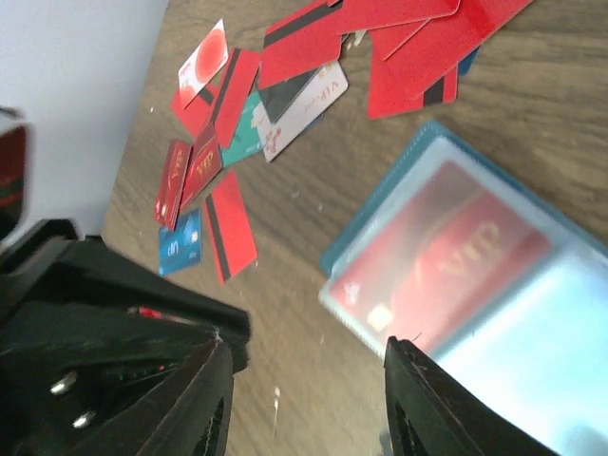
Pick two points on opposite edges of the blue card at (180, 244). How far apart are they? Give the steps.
Actual size ≈ 5.4 cm
Endpoints: (180, 216), (180, 269)
Size in the image = 269 - 216 = 53 px
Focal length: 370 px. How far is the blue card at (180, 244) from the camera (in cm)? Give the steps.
Depth = focal length * actual size / size in the image = 370 * 5.4 / 53 = 37.7 cm
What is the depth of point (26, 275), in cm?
13.7
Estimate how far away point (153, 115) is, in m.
0.456
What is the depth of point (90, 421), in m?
0.141
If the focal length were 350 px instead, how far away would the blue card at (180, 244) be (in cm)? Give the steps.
Depth = focal length * actual size / size in the image = 350 * 5.4 / 53 = 35.7 cm
